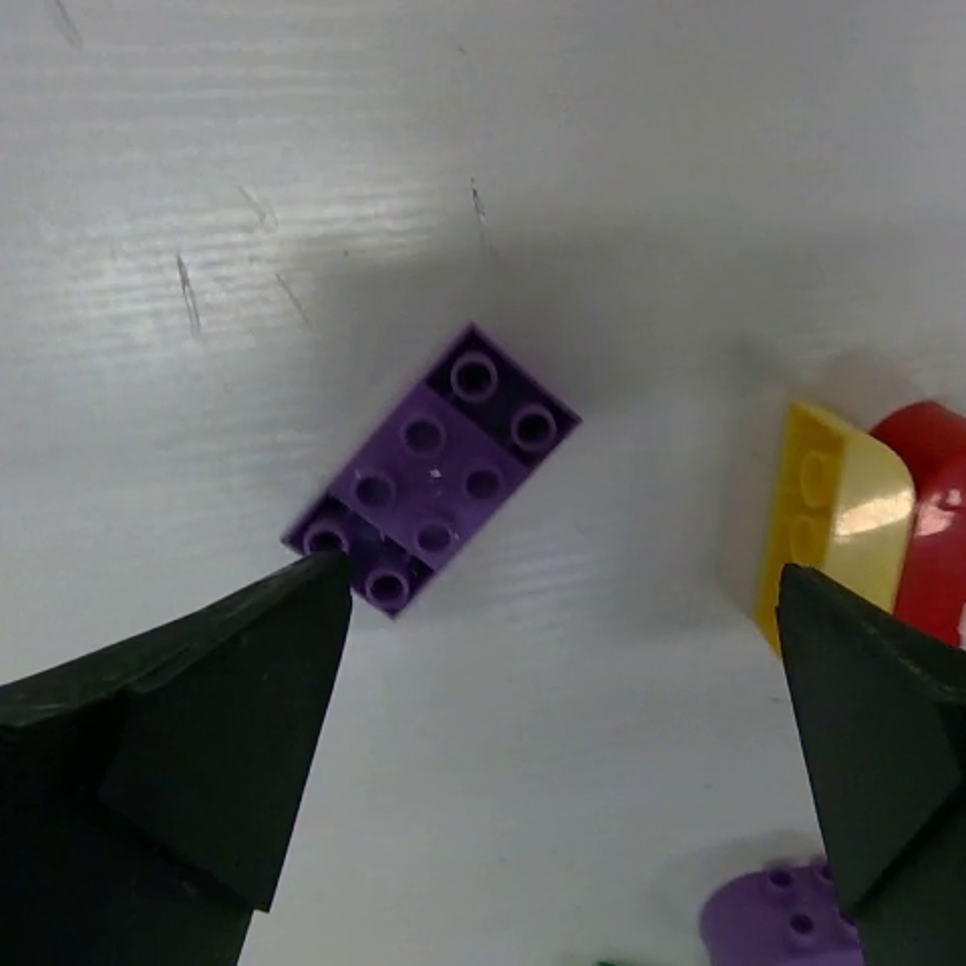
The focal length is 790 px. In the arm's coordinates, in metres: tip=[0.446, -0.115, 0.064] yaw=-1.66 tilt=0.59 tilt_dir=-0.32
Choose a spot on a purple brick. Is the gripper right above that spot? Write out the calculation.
Purple brick: at (431, 469)
Going straight down, the gripper lands at: (538, 497)
Gap right in the picture ~ -0.024 m
Gap up in the picture ~ 0.014 m
Picture right, in the arm's axes = (cos(yaw), sin(yaw)) = (cos(-1.66), sin(-1.66)) = (-0.089, -0.996)
Picture up, in the arm's axes = (-sin(yaw), cos(yaw)) = (0.996, -0.089)
Move = gap right * picture right + gap up * picture up = -0.024 * (-0.089, -0.996) + 0.014 * (0.996, -0.089) = (0.016, 0.023) m
Goal = tip + move = (0.446, -0.115) + (0.016, 0.023) = (0.462, -0.092) m
Distance to move = sqrt(0.016**2 + 0.023**2) = 0.028 m
Lined up (within 0.02 m)? 0.028 >= 0.02, so no
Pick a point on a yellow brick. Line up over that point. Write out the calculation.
Yellow brick: at (834, 514)
Going straight down, the gripper lands at: (538, 497)
Gap right in the picture ~ 0.062 m
Gap up in the picture ~ 0.004 m
Picture right, in the arm's axes = (cos(yaw), sin(yaw)) = (cos(-1.66), sin(-1.66)) = (-0.089, -0.996)
Picture up, in the arm's axes = (-sin(yaw), cos(yaw)) = (0.996, -0.089)
Move = gap right * picture right + gap up * picture up = 0.062 * (-0.089, -0.996) + 0.004 * (0.996, -0.089) = (-0.002, -0.062) m
Goal = tip + move = (0.446, -0.115) + (-0.002, -0.062) = (0.444, -0.177) m
Distance to move = sqrt((-0.002)**2 + (-0.062)**2) = 0.062 m
Lined up already (within 0.02 m)? 0.062 >= 0.02, so no
